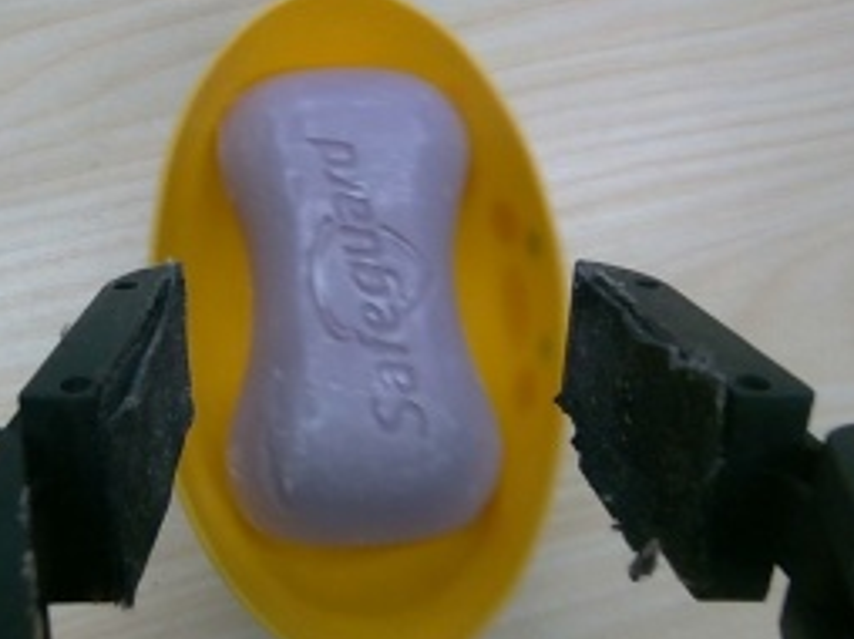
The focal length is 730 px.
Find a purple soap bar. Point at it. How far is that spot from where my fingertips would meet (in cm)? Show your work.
Where the fingertips would meet: at (382, 311), depth ≈ 11.4 cm
Purple soap bar: at (364, 448), depth ≈ 12.2 cm
Ahead = object depth - fingertip depth = 12.2 - 11.4 = 0.8 cm
Right of the fingertips ≈ -0.2 cm
Down from the fingertips ≈ 2.4 cm
Distance = √(ahead² + right² + down²) = √(0.8² + (-0.2)² + 2.4²) = 2.5 cm
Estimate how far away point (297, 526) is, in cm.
12.6
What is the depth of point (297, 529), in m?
0.127
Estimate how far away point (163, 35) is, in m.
0.199
